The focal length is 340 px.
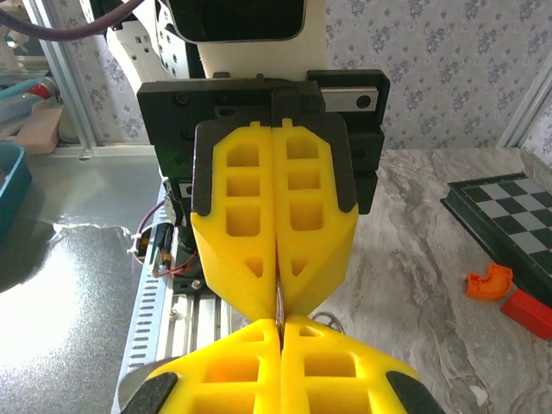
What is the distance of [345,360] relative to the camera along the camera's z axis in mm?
71

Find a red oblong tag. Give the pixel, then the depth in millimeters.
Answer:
(529, 313), 447 millimeters

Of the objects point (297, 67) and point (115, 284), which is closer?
point (297, 67)

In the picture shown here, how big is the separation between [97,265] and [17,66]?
0.842m

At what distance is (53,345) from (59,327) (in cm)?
2.4

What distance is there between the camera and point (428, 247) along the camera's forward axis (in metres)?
0.564

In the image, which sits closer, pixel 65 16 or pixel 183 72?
pixel 183 72

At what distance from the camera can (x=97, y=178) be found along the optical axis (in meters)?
0.653

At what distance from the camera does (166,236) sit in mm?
556

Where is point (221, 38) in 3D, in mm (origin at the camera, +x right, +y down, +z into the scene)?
(-19, -57, 112)

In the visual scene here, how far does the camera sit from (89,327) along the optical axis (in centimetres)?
43.4

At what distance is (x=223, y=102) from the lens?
5.15 inches

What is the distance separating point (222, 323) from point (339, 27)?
0.571 metres

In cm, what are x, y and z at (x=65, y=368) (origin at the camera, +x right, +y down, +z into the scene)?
(-25.2, 19.1, 39.5)

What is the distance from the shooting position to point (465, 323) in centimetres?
46.3

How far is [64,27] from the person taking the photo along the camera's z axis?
1.953 feet

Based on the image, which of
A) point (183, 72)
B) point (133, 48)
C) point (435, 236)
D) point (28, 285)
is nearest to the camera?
point (183, 72)

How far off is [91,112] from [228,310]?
1.734 feet
